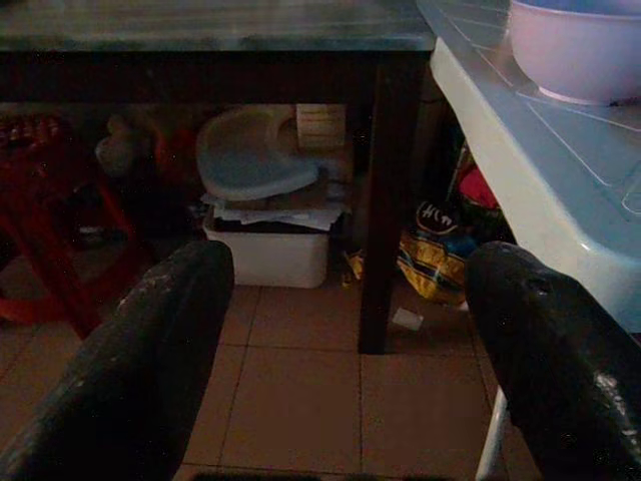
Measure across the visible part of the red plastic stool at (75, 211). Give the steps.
True size ≈ 41.8 cm
Edge pixels: (75, 140), (75, 329)
Size in pixels = 329 - 140 = 189 px
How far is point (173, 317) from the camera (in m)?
0.068
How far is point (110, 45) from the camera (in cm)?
47.0
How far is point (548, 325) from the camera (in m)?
0.067
